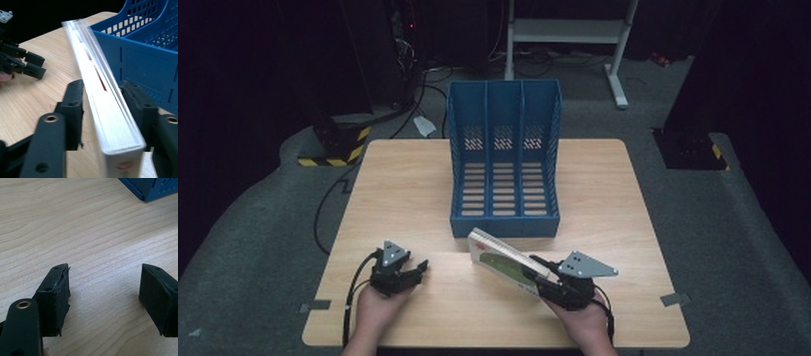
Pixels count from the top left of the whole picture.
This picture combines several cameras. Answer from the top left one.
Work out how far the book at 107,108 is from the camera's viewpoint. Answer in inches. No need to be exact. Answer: The book at 107,108 sits about 3 in away.
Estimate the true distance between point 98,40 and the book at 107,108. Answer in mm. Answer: approx 196 mm
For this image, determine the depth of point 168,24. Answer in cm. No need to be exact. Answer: Maybe 30 cm.
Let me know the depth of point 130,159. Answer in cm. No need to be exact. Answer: It's 7 cm away.
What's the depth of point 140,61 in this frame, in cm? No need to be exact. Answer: About 22 cm.
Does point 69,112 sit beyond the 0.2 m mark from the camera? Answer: No
